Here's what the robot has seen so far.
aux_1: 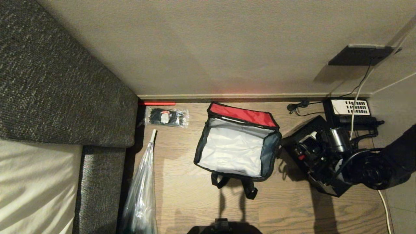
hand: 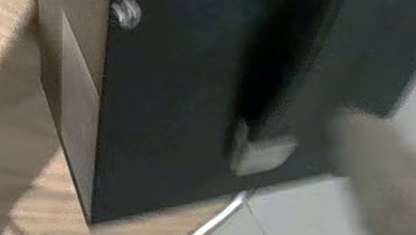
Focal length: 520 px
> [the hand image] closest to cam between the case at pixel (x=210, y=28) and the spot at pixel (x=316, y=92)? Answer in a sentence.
From the camera's viewpoint, the closer of the case at pixel (x=210, y=28) and the spot at pixel (x=316, y=92) is the case at pixel (x=210, y=28).
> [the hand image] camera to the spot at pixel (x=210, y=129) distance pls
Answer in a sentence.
The camera sees the spot at pixel (x=210, y=129) at a depth of 25.6 centimetres.
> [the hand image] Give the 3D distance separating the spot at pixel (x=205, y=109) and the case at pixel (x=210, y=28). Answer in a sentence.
A string stretched from the spot at pixel (x=205, y=109) to the case at pixel (x=210, y=28) would measure 4.6 centimetres.
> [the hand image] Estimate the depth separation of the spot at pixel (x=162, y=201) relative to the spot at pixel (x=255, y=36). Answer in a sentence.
Relative to the camera, the spot at pixel (x=162, y=201) is deeper than the spot at pixel (x=255, y=36) by 6.7 centimetres.
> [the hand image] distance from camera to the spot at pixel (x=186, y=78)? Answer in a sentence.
The camera sees the spot at pixel (x=186, y=78) at a depth of 22.5 centimetres.
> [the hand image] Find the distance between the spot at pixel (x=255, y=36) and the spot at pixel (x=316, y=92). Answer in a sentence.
The estimated distance from the spot at pixel (x=316, y=92) to the spot at pixel (x=255, y=36) is 4.6 centimetres.
